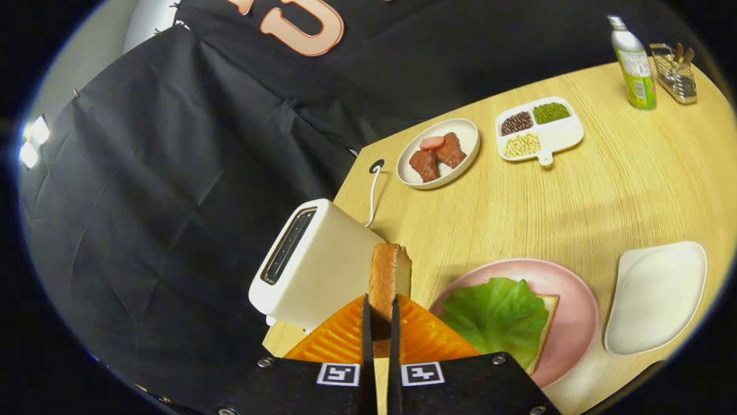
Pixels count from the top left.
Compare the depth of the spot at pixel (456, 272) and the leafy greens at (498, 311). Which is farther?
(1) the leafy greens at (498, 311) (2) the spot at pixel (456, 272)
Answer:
(2) the spot at pixel (456, 272)
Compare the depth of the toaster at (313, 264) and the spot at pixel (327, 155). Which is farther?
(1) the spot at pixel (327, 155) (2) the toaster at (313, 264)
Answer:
(1) the spot at pixel (327, 155)
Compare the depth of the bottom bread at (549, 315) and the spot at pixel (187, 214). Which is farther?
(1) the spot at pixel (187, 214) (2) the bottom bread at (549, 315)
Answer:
(1) the spot at pixel (187, 214)
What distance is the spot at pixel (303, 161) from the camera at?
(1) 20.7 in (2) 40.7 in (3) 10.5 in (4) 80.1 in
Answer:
(2) 40.7 in
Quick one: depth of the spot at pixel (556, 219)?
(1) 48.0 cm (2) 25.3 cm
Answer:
(2) 25.3 cm
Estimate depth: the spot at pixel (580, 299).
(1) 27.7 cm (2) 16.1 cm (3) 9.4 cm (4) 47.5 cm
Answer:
(2) 16.1 cm
